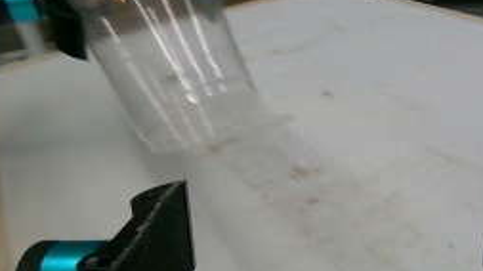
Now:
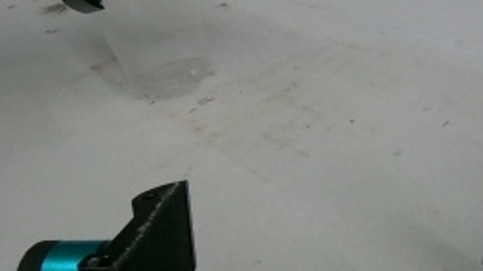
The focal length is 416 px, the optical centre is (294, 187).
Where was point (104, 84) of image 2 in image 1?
[222, 168]
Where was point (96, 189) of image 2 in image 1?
out of view
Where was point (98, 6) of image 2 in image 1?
moved
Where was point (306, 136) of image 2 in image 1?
[407, 254]
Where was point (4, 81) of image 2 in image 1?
[138, 151]
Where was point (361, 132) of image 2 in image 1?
[460, 259]
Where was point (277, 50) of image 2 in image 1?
[379, 153]
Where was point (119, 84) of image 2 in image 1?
[235, 170]
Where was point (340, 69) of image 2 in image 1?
[439, 183]
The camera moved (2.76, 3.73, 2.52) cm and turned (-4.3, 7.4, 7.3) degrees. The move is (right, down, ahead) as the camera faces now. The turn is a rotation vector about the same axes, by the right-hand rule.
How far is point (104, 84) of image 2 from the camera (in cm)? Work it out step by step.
In image 1: (222, 168)
Lens distortion: small
Corrected for the turn = (222, 168) rotated by (4.3, -7.4, -7.3) degrees = (161, 149)
Shift in y = 149 - 84 = 65 px
Pixels from centre = 149 - 187 = -38 px
Depth = (focal length * move down - pixels from centre * move ahead) / shift = (416 * 3.73 - (-38) * 2.52) / 65 = (1551.68 - (-95.76)) / 65 = 1647.44 / 65 = 25.3 cm
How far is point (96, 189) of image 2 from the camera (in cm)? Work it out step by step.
In image 1: out of view, so can't triangulate
Depth by eye ≈ 18.3 cm
